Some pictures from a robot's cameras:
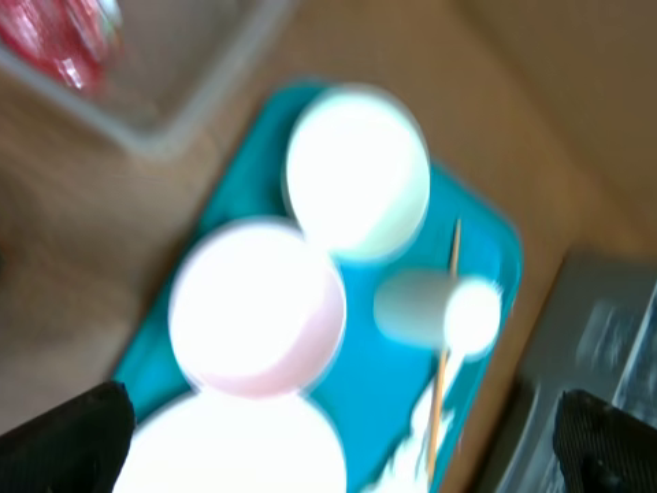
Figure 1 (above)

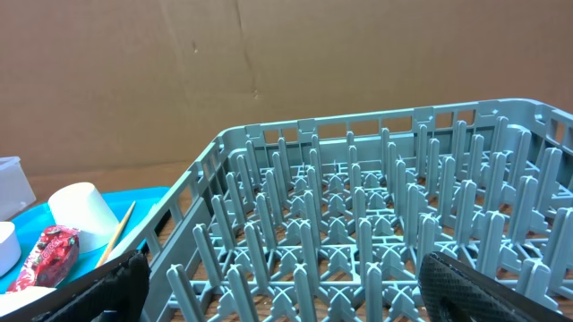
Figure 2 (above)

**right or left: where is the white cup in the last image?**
Left

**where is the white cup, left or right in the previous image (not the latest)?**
Right

